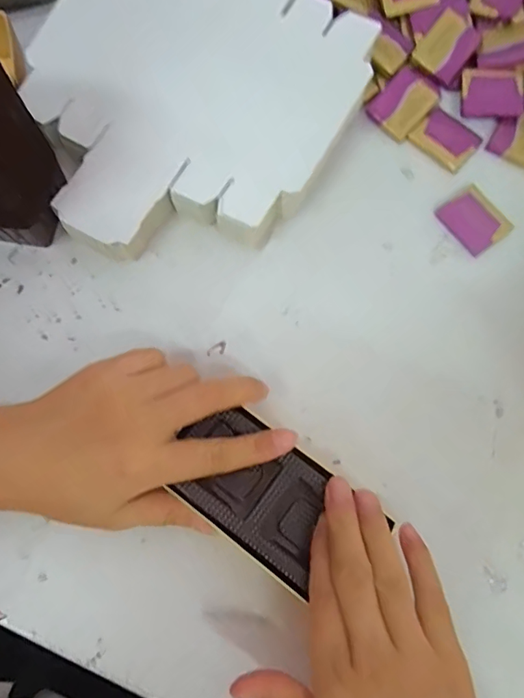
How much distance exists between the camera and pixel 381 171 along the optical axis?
0.321 m

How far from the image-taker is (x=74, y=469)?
0.743 feet

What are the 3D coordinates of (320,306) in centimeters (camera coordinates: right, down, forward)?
(3.6, -2.6, 30.1)

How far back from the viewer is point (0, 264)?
0.308 metres

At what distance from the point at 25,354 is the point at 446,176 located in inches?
11.33

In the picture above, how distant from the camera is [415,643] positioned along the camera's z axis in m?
0.198

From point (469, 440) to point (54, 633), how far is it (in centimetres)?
25.0

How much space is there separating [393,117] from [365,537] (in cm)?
26.5

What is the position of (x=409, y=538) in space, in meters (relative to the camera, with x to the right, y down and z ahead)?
(0.073, 0.094, 0.233)

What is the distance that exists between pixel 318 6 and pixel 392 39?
6.0cm

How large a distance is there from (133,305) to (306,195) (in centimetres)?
12.8

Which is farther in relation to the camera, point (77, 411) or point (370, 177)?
point (370, 177)

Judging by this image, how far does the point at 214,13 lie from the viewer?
12.61 inches

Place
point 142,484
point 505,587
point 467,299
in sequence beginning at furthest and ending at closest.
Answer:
point 467,299 > point 505,587 > point 142,484

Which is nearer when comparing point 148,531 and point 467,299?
point 148,531

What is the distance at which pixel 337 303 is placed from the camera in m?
0.302

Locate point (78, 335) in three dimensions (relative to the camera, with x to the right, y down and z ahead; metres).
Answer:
(-0.111, -0.008, 0.297)

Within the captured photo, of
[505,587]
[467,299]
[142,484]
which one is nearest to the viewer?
[142,484]

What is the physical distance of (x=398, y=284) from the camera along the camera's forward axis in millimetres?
305

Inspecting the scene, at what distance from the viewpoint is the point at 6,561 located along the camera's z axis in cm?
25.9

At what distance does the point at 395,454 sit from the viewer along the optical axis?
0.901 feet

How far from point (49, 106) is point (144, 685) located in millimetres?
338

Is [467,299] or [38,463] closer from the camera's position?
[38,463]
